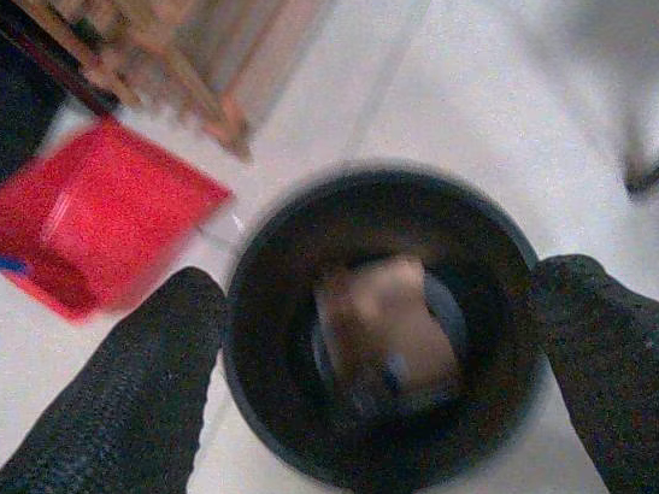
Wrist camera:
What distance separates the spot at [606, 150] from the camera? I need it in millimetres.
648
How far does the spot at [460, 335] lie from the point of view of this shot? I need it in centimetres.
57.3
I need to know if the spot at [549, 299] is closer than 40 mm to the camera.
Nope
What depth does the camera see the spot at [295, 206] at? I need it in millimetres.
439
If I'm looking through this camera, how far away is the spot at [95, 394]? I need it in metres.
0.064
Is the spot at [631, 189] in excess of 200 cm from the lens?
Nope
